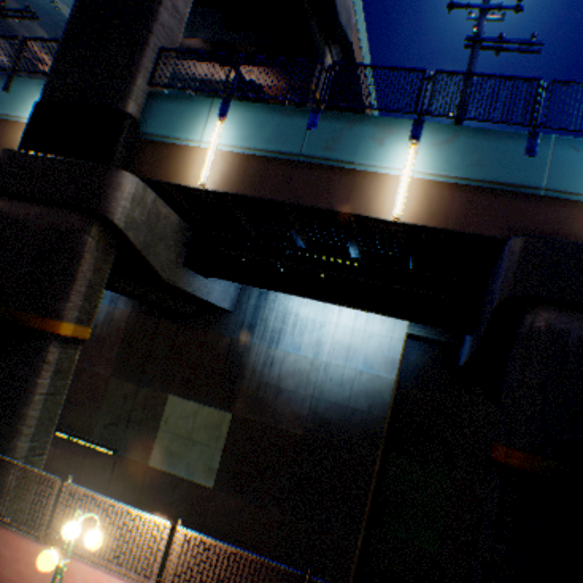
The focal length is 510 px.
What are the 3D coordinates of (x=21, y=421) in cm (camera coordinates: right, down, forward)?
(-662, 318, 1243)

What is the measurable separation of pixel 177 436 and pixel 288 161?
13.5 meters

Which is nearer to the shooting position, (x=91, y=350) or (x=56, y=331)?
(x=56, y=331)

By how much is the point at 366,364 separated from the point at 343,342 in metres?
1.24

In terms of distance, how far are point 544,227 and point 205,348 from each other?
14.6m

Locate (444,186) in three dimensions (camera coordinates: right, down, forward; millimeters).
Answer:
(3494, -2411, 11668)

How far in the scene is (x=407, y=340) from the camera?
864 inches

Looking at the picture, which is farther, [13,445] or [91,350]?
[91,350]

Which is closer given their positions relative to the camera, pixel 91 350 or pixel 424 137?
pixel 424 137

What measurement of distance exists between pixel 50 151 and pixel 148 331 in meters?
10.5

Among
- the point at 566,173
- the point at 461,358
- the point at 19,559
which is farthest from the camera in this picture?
the point at 461,358

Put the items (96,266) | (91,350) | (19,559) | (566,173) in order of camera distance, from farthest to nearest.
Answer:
1. (91,350)
2. (96,266)
3. (566,173)
4. (19,559)

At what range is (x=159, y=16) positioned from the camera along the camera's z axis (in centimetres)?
1399

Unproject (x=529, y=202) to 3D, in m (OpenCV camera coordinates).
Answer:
(5.20, -1.95, 11.13)

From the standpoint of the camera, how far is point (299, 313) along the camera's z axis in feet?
69.1

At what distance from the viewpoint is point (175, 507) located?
20.7m

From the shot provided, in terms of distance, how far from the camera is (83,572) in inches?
373

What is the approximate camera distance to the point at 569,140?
11154 millimetres

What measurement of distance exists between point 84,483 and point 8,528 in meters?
12.8

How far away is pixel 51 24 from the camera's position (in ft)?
120

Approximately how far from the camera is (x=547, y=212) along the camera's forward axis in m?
11.0

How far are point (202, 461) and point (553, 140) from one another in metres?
16.9

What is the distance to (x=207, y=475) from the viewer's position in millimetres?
20659
